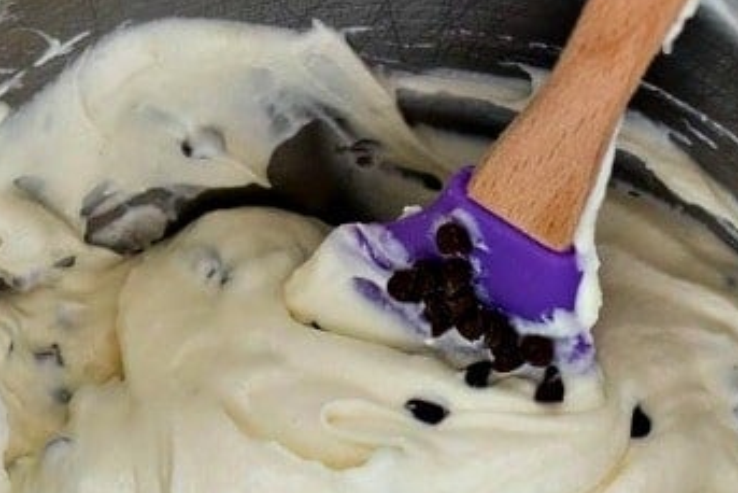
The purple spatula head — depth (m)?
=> 0.523 metres
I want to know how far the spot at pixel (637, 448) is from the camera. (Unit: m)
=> 0.544 metres
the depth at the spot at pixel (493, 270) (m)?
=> 0.518 metres
